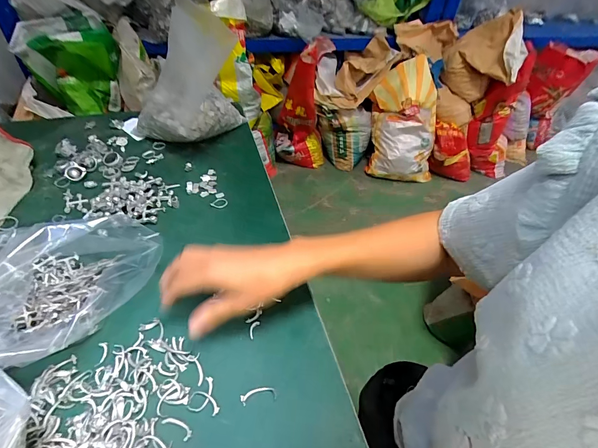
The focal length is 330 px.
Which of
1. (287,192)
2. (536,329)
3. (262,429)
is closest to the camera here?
(536,329)

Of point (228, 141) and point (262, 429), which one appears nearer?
point (262, 429)

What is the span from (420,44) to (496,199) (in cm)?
187.0

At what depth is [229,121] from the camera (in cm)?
58.8

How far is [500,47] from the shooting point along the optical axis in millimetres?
1574

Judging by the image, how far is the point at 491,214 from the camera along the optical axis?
29.4cm

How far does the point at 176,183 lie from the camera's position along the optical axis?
19.73 inches

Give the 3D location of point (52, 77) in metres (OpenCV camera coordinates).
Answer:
(-0.880, -0.523, 1.165)

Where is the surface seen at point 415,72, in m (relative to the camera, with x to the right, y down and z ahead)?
(0.594, -0.772, 1.656)

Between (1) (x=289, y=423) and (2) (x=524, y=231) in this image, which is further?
(1) (x=289, y=423)

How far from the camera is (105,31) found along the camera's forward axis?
3.903ft

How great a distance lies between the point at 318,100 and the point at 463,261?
58.17 inches

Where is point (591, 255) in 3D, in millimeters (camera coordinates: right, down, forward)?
(162, 18, 180)

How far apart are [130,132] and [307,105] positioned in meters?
1.103

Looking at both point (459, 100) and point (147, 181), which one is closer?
point (147, 181)

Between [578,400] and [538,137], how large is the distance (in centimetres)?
253.9

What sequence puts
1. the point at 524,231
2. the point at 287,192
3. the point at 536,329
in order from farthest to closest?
the point at 287,192
the point at 524,231
the point at 536,329

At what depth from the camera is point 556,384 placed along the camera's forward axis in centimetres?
16.4

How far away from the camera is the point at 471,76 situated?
1.645 metres

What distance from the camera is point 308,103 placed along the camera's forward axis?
5.090 ft

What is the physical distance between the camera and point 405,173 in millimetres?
1767

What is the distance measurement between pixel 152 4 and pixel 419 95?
1.259m

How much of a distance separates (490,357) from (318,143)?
65.12 inches
